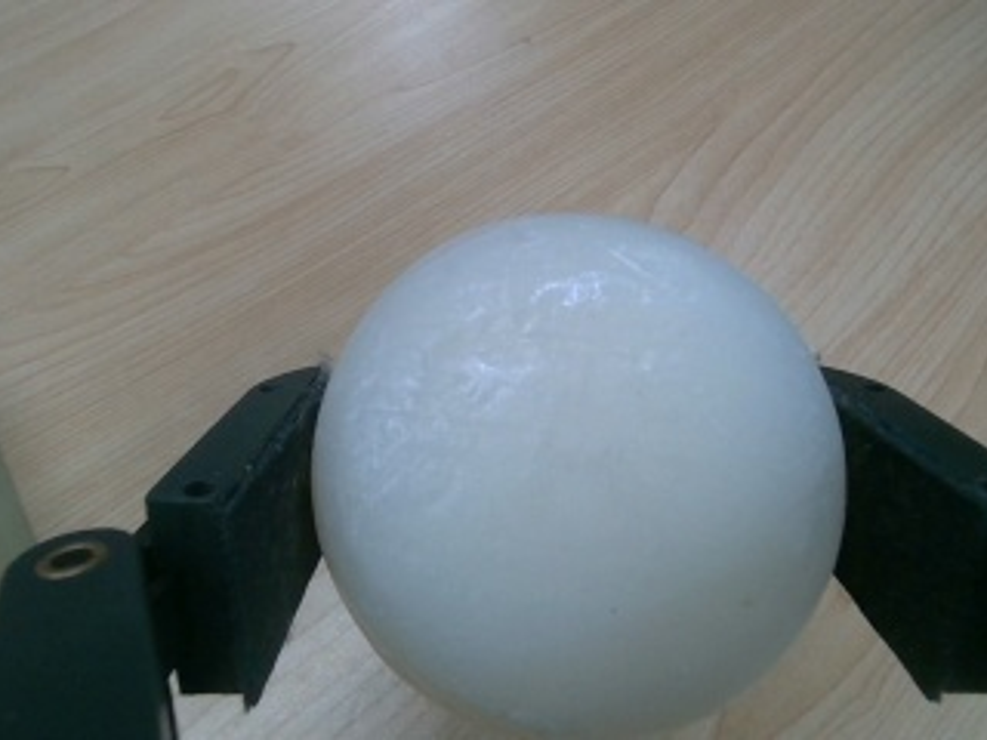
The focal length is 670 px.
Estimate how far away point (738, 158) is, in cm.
24.2
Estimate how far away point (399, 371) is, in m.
0.074
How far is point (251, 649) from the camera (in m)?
0.070
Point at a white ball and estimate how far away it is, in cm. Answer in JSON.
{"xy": [578, 470], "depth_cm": 6.8}
